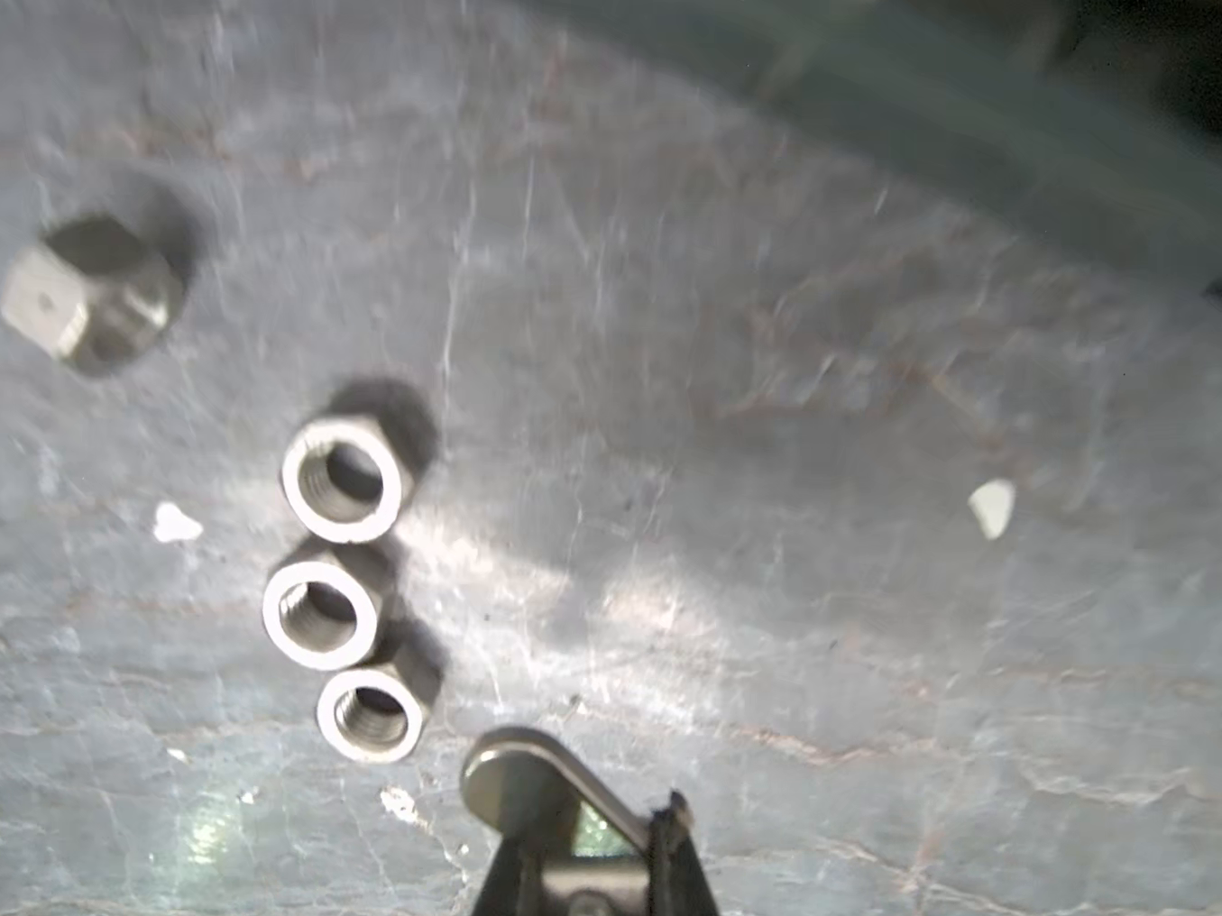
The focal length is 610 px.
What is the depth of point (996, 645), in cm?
14.5
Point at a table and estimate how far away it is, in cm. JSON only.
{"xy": [923, 642], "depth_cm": 14.5}
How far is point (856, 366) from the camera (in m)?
0.125
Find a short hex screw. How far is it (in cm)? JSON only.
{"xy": [86, 295], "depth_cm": 9.8}
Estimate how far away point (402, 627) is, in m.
0.144
